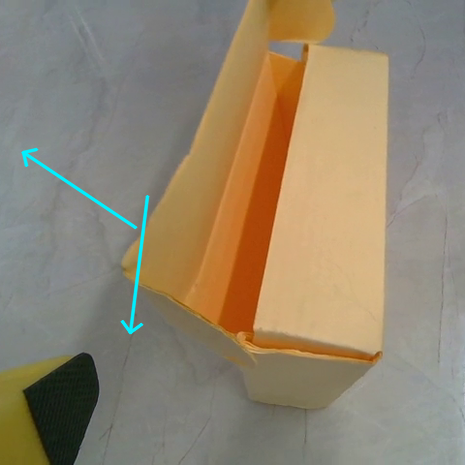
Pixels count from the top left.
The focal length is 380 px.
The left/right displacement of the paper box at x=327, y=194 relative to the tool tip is 0.017 meters to the right.
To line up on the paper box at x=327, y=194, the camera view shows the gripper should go up.
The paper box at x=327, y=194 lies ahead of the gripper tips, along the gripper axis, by 0.062 meters.
